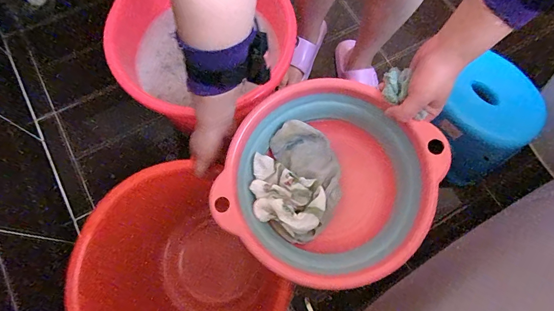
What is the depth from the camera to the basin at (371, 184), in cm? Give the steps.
Edges: (239, 125), (422, 242)
True size across the view ≈ 30.4 cm
Size in pixels = √((422 - 239)² + (242 - 125)²) = 217 px
Focal length ≈ 340 px
Depth = focal length · true size / size in pixels = 340 · 30.4 / 217 = 47.6 cm
